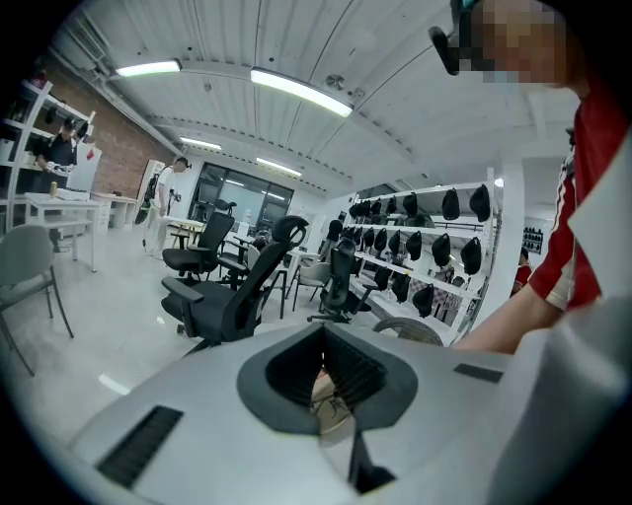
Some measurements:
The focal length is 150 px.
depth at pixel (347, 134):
214 centimetres
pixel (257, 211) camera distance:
446 centimetres
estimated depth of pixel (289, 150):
313 centimetres
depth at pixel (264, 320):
156 centimetres
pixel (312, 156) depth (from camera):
319 centimetres
